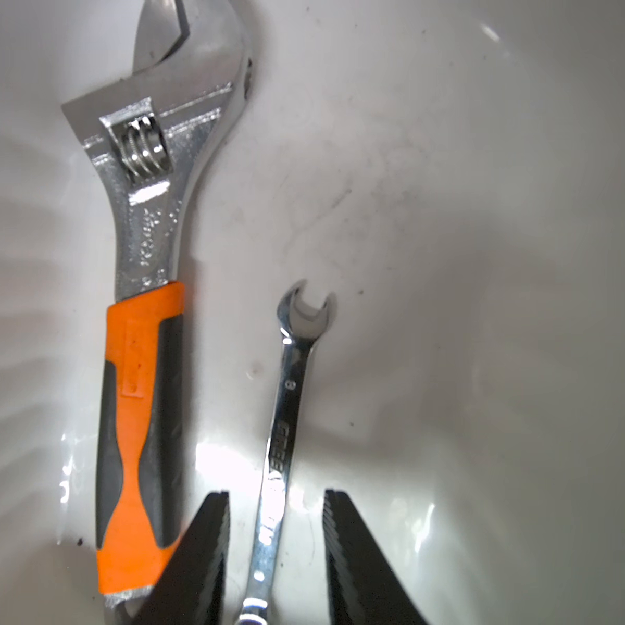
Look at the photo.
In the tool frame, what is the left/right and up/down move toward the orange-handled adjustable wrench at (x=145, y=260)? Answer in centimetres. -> 3.9 cm to the left and 5.3 cm up
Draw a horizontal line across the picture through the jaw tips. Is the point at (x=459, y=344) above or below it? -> above
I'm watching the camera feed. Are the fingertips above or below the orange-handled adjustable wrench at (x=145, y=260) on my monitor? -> below
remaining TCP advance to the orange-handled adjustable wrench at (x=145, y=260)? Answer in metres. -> 0.038 m
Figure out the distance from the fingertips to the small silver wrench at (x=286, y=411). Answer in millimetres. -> 28 mm
